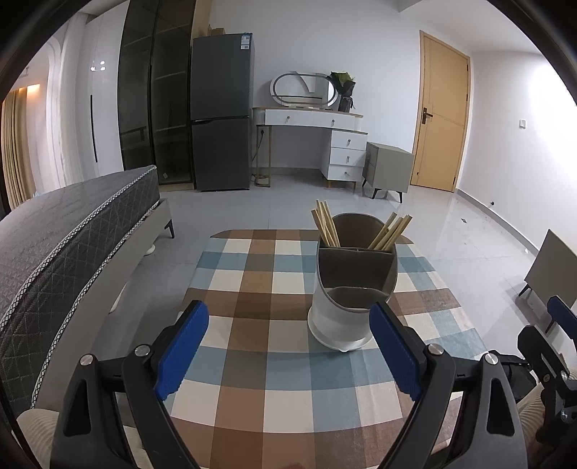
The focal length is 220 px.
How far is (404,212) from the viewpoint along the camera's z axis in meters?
1.678

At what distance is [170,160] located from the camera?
1719 mm

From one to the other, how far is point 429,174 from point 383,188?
4.107 feet

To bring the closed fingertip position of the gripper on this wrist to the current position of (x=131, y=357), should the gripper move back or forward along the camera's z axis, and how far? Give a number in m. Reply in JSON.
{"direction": "back", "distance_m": 0.071}

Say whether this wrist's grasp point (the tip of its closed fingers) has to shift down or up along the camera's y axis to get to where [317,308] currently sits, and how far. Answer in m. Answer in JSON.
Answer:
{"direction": "down", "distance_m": 0.052}

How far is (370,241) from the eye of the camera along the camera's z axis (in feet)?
0.992

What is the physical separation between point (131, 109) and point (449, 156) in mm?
3720

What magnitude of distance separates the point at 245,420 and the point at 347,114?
2000mm

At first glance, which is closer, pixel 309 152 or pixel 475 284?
pixel 475 284

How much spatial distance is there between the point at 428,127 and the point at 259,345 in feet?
9.616

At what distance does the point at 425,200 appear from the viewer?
203.2 cm

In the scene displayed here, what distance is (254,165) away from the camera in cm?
216.6

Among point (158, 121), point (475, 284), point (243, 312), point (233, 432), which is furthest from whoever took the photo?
point (158, 121)

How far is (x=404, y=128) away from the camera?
6.713 feet

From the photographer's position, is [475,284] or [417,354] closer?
[417,354]

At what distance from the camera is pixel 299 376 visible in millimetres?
275

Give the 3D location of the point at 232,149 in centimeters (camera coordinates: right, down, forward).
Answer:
(-45.5, -78.1, 165.3)

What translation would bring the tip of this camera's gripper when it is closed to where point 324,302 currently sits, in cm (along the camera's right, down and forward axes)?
(4.6, 3.7, 14.0)

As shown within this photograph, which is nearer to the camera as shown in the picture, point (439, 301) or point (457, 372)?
point (457, 372)

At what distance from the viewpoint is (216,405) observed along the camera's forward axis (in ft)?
0.744

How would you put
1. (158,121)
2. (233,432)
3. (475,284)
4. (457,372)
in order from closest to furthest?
(457,372) → (233,432) → (475,284) → (158,121)

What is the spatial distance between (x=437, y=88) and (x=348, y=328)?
3055 mm

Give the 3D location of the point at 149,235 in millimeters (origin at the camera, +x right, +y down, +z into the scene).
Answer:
(-647, -50, 898)

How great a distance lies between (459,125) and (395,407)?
3.324 meters

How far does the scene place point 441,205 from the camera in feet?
6.410

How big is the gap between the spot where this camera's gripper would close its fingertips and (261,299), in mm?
280

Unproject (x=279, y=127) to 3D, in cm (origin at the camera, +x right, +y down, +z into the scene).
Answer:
(-8.6, -121.5, 205.5)
